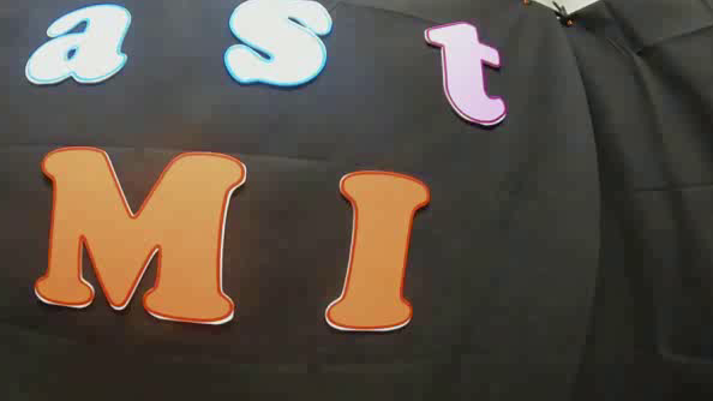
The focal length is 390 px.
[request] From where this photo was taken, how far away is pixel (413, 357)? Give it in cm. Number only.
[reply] 70.0
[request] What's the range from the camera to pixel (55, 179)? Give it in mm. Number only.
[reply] 504
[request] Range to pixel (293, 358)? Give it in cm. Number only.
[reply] 61.2
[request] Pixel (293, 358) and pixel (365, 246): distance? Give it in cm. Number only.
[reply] 25.7
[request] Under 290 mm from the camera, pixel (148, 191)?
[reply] No
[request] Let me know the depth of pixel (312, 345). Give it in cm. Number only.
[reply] 62.7
